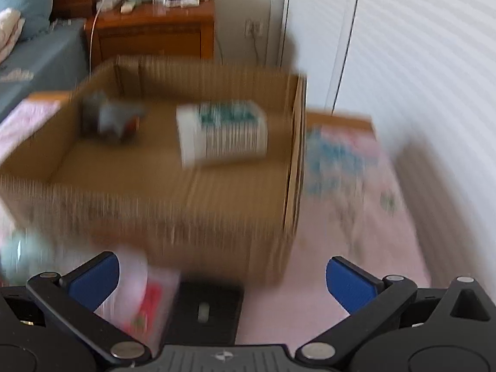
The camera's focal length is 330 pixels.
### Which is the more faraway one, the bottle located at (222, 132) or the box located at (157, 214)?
The bottle is further away.

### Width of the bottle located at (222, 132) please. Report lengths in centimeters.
It measures about 8.4 cm.

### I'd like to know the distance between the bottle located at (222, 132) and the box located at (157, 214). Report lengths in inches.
Approximately 4.8 in.

